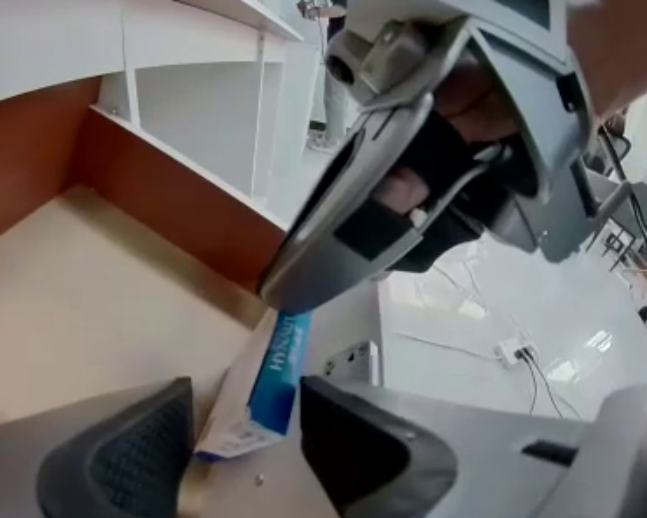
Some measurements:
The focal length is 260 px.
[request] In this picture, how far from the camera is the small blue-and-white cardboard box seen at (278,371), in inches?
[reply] 4.0 in
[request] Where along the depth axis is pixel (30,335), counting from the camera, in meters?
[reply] 0.112 m
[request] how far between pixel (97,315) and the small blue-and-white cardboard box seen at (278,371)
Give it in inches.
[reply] 6.8 in
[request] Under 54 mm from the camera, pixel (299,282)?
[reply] no
